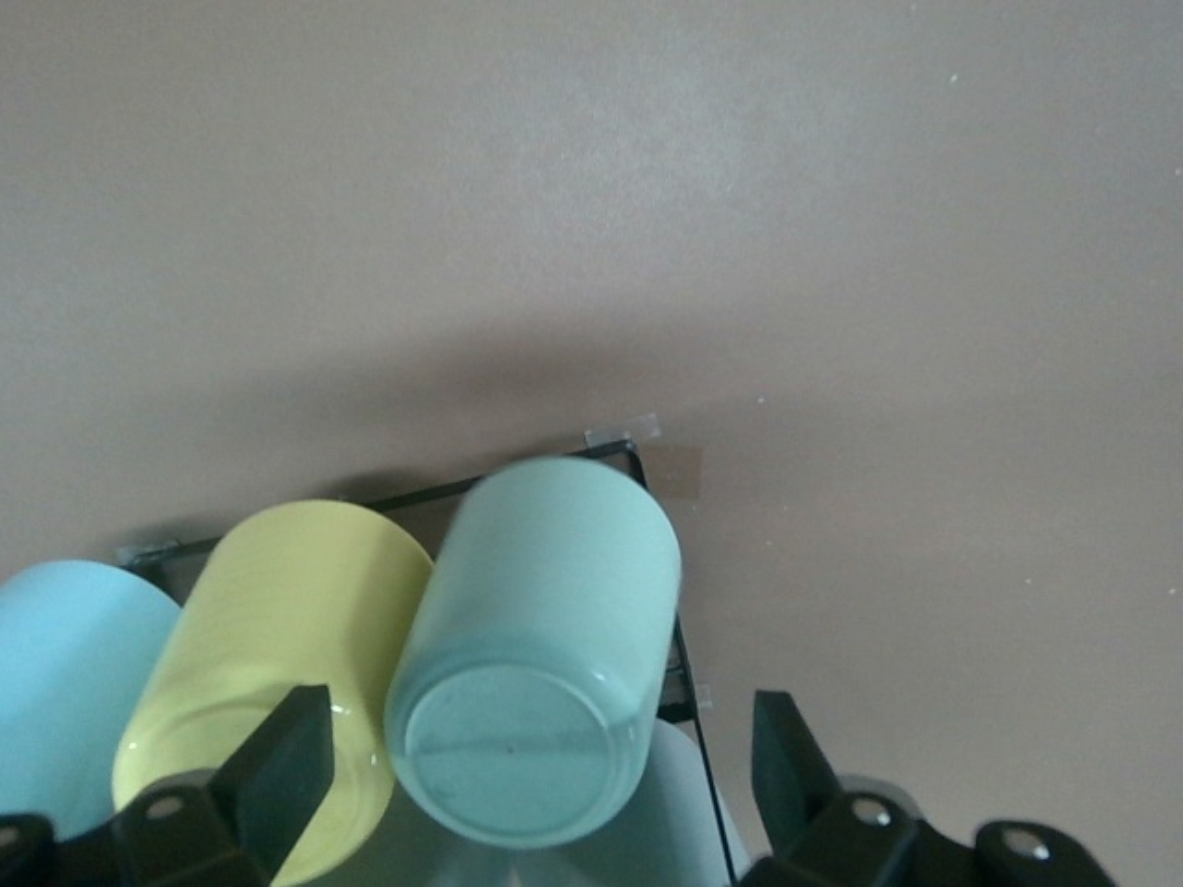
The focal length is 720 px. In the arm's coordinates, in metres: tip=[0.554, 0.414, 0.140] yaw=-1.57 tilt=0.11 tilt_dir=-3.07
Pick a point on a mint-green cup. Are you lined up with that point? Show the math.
Mint-green cup: pixel (536, 675)
Where the gripper would land: (549, 706)
Error right in the picture ~ -0.002 m
Error up in the picture ~ 0.012 m
Picture right, in the arm's axes = (cos(yaw), sin(yaw)) = (cos(-1.57), sin(-1.57)) = (0.001, -1.000)
Picture up, in the arm's axes = (-sin(yaw), cos(yaw)) = (1.000, 0.001)
Move = error right * picture right + error up * picture up = -0.002 * (0.001, -1.000) + 0.012 * (1.000, 0.001) = (0.012, 0.002) m
New position = tip + move = (0.554, 0.414) + (0.012, 0.002) = (0.566, 0.416) m
Distance to move = sqrt(0.012**2 + 0.002**2) = 0.012 m
Lined up (within 0.02 m)? 0.012 < 0.02, so yes
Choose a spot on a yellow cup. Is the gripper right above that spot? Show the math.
Yellow cup: pixel (278, 649)
Where the gripper would land: (549, 706)
Error right in the picture ~ -0.064 m
Error up in the picture ~ 0.011 m
Picture right, in the arm's axes = (cos(yaw), sin(yaw)) = (cos(-1.57), sin(-1.57)) = (0.001, -1.000)
Picture up, in the arm's axes = (-sin(yaw), cos(yaw)) = (1.000, 0.001)
Move = error right * picture right + error up * picture up = -0.064 * (0.001, -1.000) + 0.011 * (1.000, 0.001) = (0.011, 0.064) m
New position = tip + move = (0.554, 0.414) + (0.011, 0.064) = (0.565, 0.478) m
Distance to move = sqrt(0.011**2 + 0.064**2) = 0.065 m
Lined up (within 0.02 m)? 0.065 >= 0.02, so no
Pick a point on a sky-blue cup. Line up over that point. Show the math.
Sky-blue cup: pixel (65, 675)
Where the gripper would land: (549, 706)
Error right in the picture ~ -0.129 m
Error up in the picture ~ -0.005 m (measured parallel to the ground, though from here the point appears above the landing spot)
Picture right, in the arm's axes = (cos(yaw), sin(yaw)) = (cos(-1.57), sin(-1.57)) = (0.001, -1.000)
Picture up, in the arm's axes = (-sin(yaw), cos(yaw)) = (1.000, 0.001)
Move = error right * picture right + error up * picture up = -0.129 * (0.001, -1.000) + (-0.005) * (1.000, 0.001) = (-0.005, 0.129) m
New position = tip + move = (0.554, 0.414) + (-0.005, 0.129) = (0.549, 0.543) m
Distance to move = sqrt((-0.005)**2 + 0.129**2) = 0.129 m
Lined up before the move (within 0.02 m)? 0.129 >= 0.02, so no
